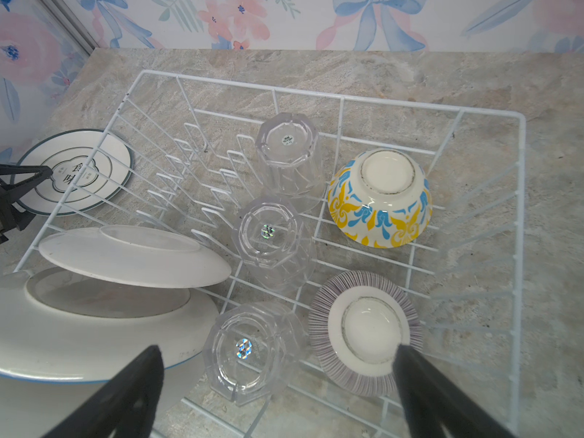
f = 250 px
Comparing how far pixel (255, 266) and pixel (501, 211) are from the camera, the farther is pixel (501, 211).
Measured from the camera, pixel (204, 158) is forty-one centimetres away.
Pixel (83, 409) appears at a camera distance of six centimetres.
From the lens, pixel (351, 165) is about twenty-nine centimetres away.
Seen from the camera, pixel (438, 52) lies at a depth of forty-two centimetres.
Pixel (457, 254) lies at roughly thirty centimetres from the camera.
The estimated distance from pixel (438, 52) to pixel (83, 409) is fifty-six centimetres.
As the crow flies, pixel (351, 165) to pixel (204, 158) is twenty-five centimetres.
